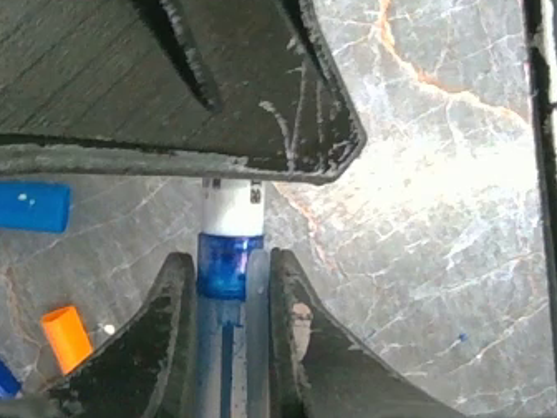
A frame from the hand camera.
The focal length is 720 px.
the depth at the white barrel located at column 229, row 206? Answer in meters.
0.123 meters
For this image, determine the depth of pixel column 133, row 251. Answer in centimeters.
25.1 centimeters
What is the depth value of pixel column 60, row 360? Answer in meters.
0.250 meters
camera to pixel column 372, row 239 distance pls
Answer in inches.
10.1 inches
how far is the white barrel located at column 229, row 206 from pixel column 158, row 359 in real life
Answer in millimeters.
39 millimeters
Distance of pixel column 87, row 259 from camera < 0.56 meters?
yep
